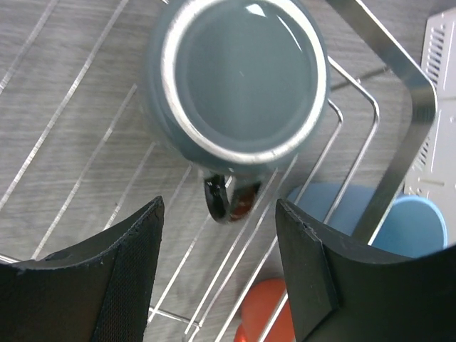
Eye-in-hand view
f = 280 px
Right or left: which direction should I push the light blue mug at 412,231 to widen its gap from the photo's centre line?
Right.
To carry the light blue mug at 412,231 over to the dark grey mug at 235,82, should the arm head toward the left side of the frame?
Yes.
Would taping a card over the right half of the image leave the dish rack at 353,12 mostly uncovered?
No.
